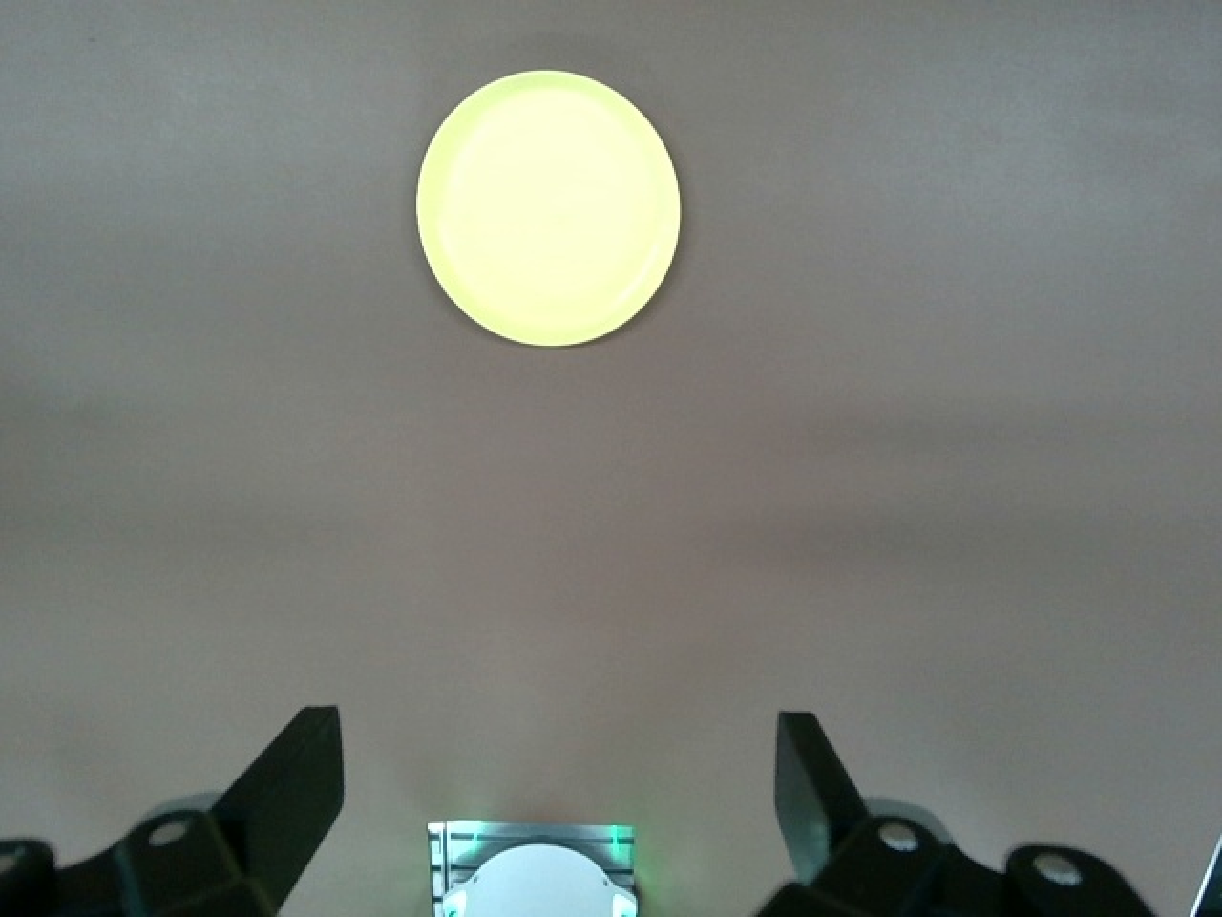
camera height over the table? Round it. 56 cm
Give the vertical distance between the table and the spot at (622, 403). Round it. 0 cm
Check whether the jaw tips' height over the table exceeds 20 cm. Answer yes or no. yes
